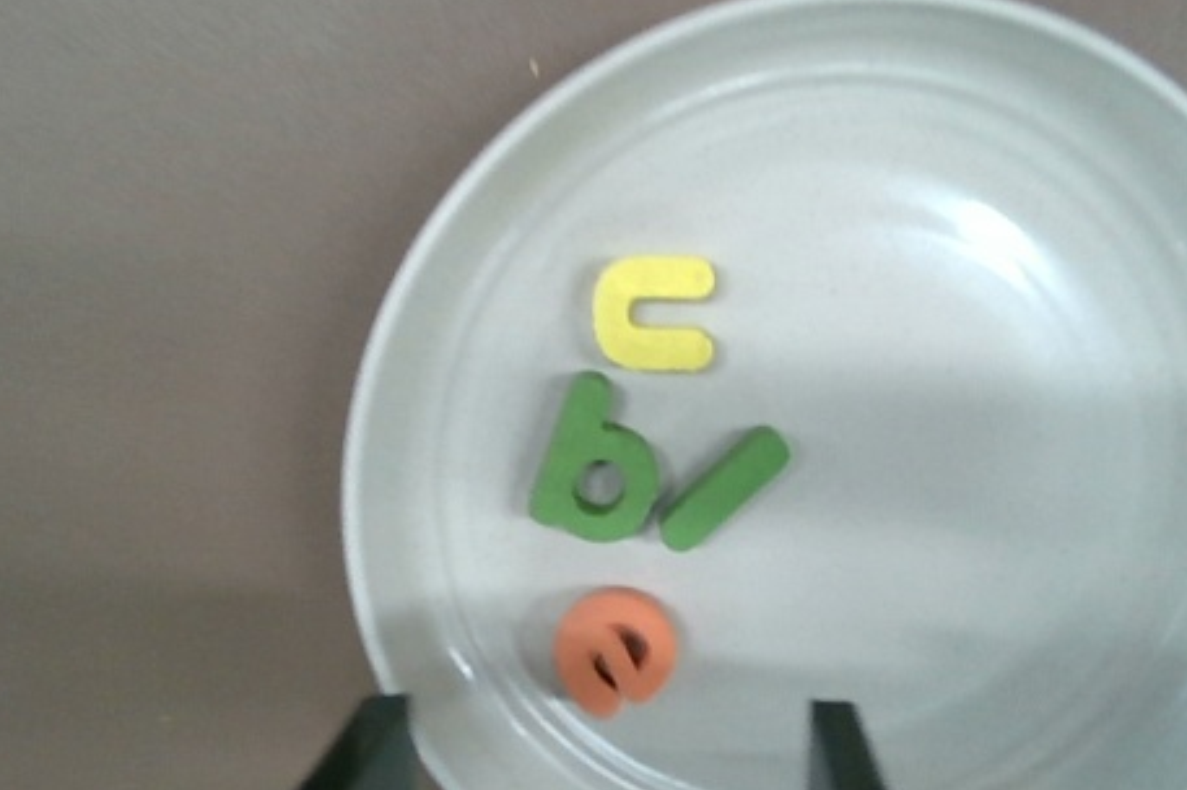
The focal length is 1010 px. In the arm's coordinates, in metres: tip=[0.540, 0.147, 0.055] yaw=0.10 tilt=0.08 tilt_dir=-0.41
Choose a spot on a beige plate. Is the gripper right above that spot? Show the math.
Beige plate: pixel (1014, 432)
Spot straight below the gripper: (611, 621)
Error right in the image ≈ 0.088 m
Error up in the image ≈ 0.039 m
Image right, in the arm's axes = (cos(yaw), sin(yaw)) = (cos(0.10), sin(0.10)) = (0.995, 0.100)
Image up, in the arm's axes = (-sin(yaw), cos(yaw)) = (-0.100, 0.995)
Move = error right * image right + error up * image up = 0.088 * (0.995, 0.100) + 0.039 * (-0.100, 0.995) = (0.084, 0.048) m
Goal = tip + move = (0.540, 0.147) + (0.084, 0.048) = (0.624, 0.195) m
Distance to move = sqrt(0.084^2 + 0.048^2) = 0.097 m
Lined up (within 0.02 m)? 0.097 >= 0.02, so no
